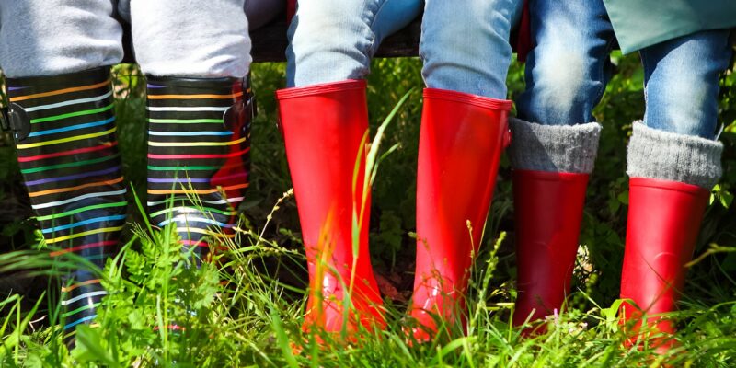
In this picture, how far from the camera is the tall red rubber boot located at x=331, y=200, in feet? 5.4
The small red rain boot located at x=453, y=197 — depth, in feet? 5.3
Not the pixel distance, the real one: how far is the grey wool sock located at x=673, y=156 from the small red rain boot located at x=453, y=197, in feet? 0.9
